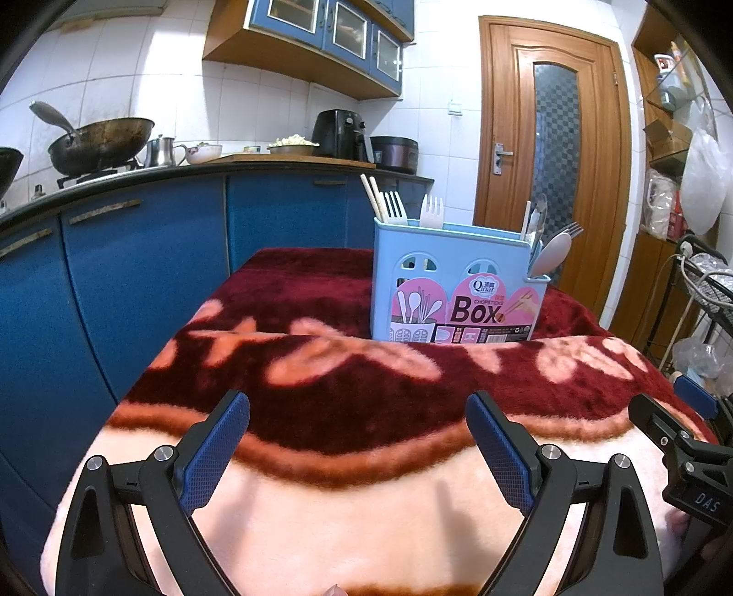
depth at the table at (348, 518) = 11.2 cm
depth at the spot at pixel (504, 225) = 133.5 cm
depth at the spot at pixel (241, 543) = 9.2 cm
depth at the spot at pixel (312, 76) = 102.7 cm
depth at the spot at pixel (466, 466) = 14.0 cm
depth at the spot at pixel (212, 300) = 31.8 cm
